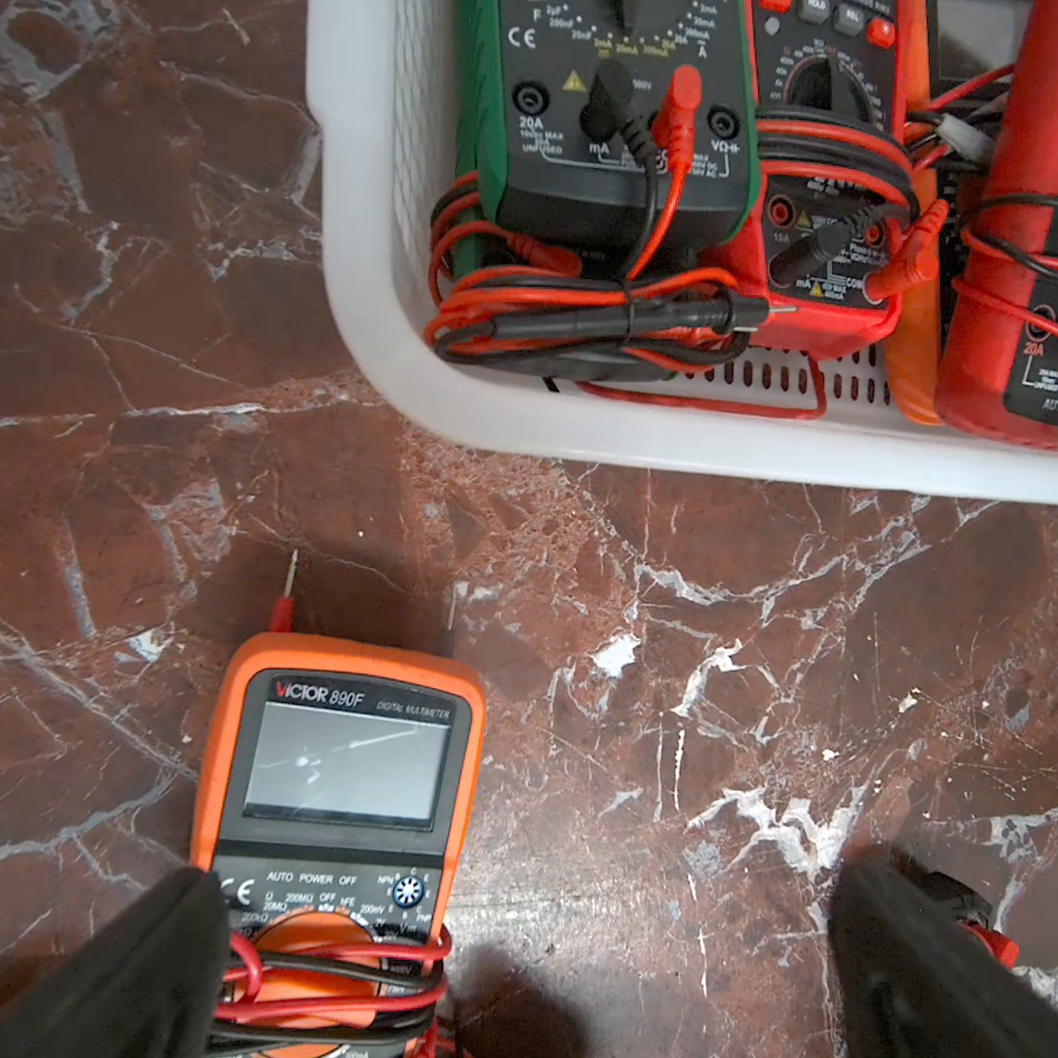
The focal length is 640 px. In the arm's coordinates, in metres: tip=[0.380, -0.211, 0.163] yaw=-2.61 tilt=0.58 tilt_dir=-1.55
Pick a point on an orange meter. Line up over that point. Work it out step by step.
Orange meter: pixel (345, 725)
Going straight down, the gripper lands at: (422, 723)
Offset right in the image ≈ -0.023 m
Offset up in the image ≈ 0.001 m
Image right, in the arm's axes = (cos(yaw), sin(yaw)) = (cos(-2.61), sin(-2.61)) = (-0.862, -0.507)
Image up, in the arm's axes = (-sin(yaw), cos(yaw)) = (0.507, -0.862)
Move = offset right * image right + offset up * image up = -0.023 * (-0.862, -0.507) + 0.001 * (0.507, -0.862) = (0.020, 0.011) m
New position = tip + move = (0.380, -0.211) + (0.020, 0.011) = (0.400, -0.200) m
Length of the move = sqrt(0.020^2 + 0.011^2) = 0.023 m
Lined up to begin with (within 0.02 m)? 0.023 >= 0.02, so no
